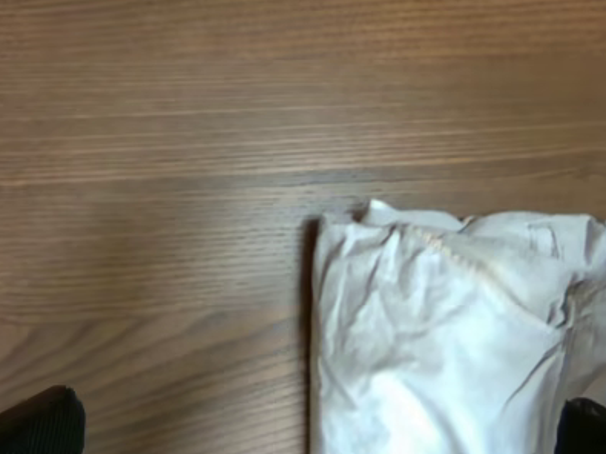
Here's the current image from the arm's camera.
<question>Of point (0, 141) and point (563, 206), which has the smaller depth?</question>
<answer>point (0, 141)</answer>
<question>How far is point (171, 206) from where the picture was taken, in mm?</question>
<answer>335</answer>
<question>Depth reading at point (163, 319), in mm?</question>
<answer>329</answer>
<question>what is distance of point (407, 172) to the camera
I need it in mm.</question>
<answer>365</answer>
